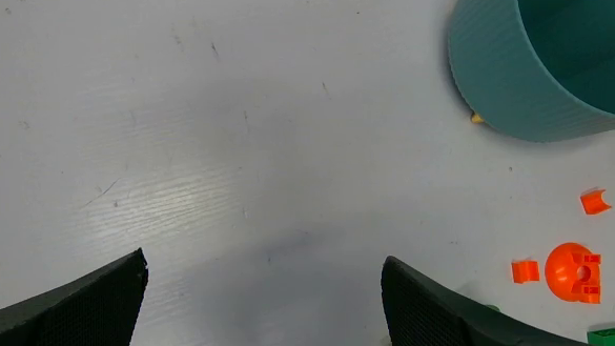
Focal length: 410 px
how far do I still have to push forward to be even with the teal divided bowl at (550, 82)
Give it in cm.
about 12 cm

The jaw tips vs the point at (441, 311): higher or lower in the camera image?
higher

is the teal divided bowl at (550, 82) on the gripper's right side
yes

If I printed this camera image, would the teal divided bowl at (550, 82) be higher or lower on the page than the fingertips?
higher

